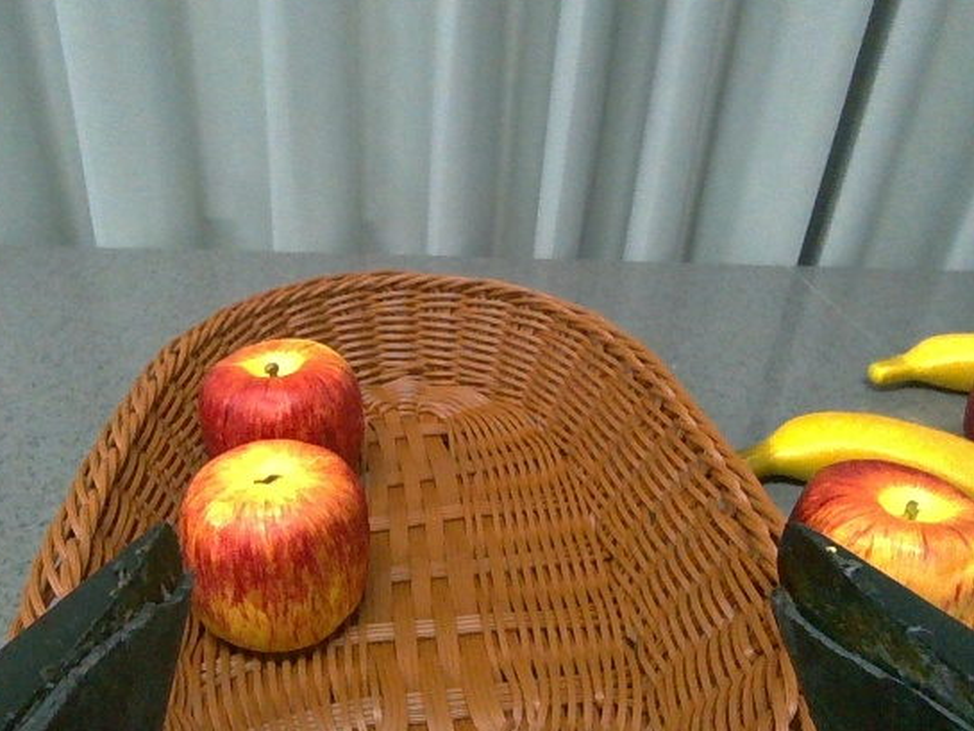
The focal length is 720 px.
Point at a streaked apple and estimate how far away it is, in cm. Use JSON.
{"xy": [274, 512], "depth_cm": 23.0}
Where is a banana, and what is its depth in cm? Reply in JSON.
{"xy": [942, 360], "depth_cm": 44.6}
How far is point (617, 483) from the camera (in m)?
0.317
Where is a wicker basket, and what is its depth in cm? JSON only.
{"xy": [560, 637], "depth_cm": 26.5}
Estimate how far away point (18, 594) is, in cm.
29.4
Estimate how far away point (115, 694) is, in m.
0.079
